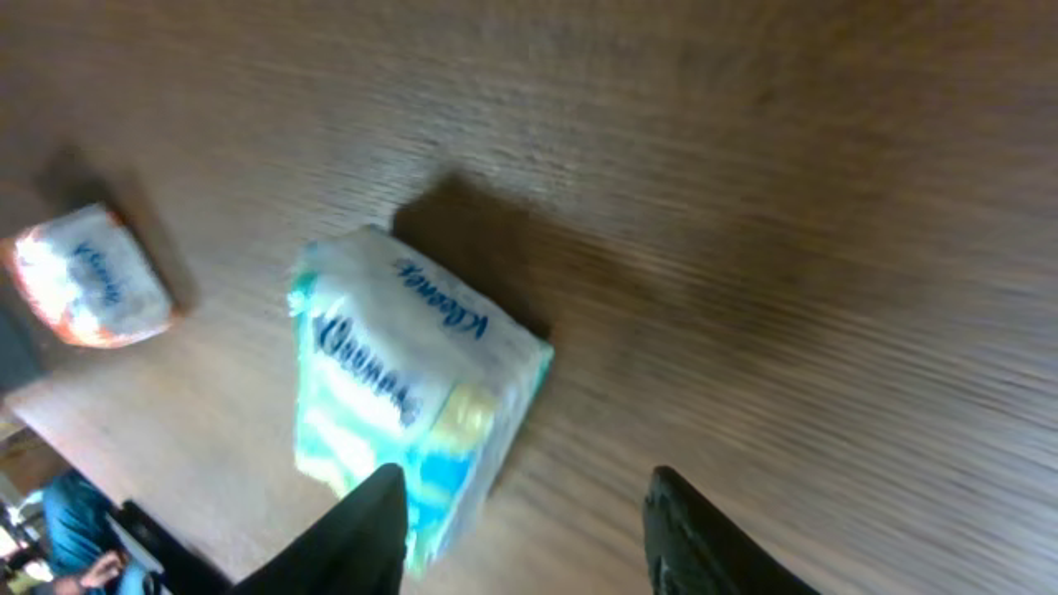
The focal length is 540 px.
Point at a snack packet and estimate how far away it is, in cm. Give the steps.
Location: (75, 261)
Edge pixels: (50, 222), (124, 344)
Apparent size = √((124 - 50)² + (344 - 222)²) = 143 px
True size ≈ 4.9 cm
Depth = focal length · true size / apparent size = 540 · 4.9 / 143 = 18.5 cm
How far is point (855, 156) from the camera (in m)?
0.067
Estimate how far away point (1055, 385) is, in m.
0.067
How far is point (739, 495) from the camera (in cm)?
10.2
